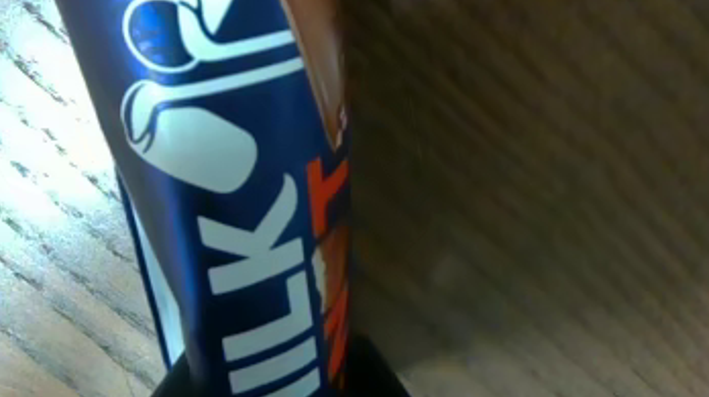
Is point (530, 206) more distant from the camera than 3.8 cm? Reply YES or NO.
YES
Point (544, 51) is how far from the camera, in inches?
That's 3 in.
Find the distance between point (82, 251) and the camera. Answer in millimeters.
About 91 mm.
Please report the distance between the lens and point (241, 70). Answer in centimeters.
Somewhere near 6 cm.
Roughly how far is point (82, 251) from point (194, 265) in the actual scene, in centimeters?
Roughly 4 cm in a straight line.
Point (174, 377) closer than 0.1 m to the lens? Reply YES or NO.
YES
